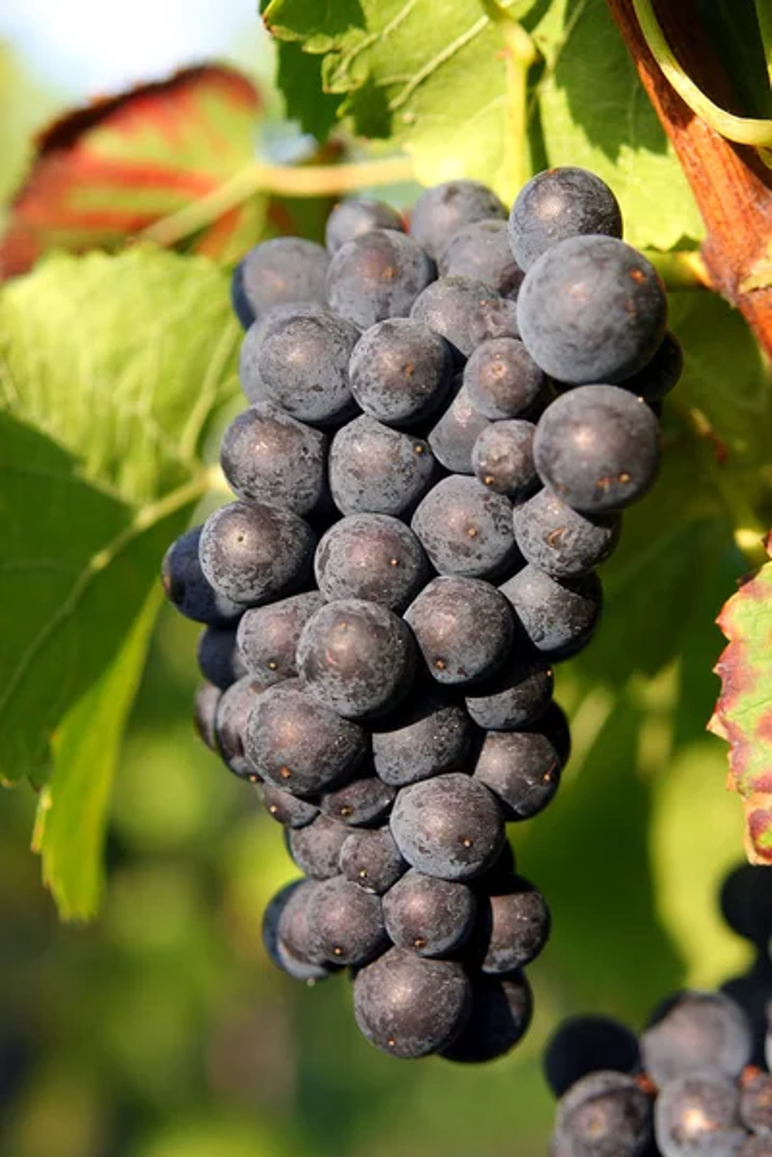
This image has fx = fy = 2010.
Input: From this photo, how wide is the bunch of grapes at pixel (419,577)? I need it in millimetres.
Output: 55mm
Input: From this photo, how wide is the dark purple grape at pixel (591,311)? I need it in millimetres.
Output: 18mm
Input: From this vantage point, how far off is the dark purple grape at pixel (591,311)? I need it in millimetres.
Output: 238mm
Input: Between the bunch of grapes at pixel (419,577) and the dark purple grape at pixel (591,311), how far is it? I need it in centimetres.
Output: 4.2cm
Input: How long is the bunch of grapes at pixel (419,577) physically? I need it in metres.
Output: 0.111m
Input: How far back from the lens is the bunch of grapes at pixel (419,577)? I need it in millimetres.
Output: 257mm
